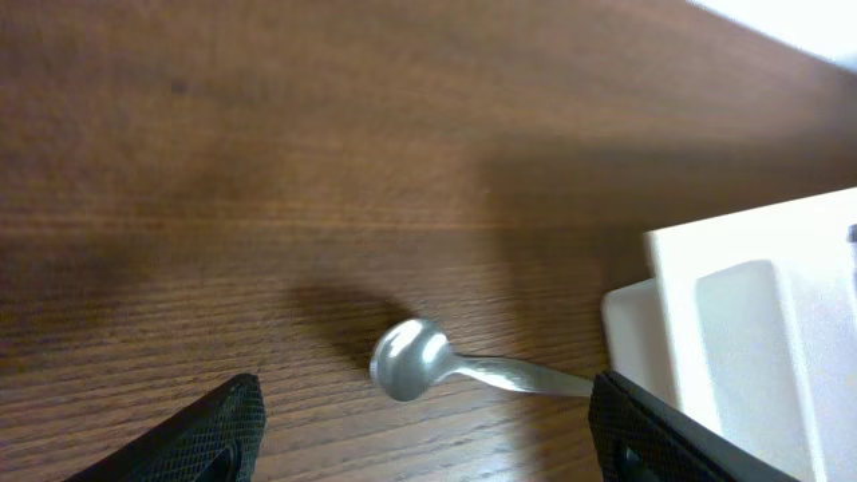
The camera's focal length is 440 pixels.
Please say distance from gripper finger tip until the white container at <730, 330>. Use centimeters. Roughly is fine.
18 centimeters.
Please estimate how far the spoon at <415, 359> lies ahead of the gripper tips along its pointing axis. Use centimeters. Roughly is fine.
4 centimeters.
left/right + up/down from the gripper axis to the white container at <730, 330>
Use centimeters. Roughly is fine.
14 centimeters right; 5 centimeters down.
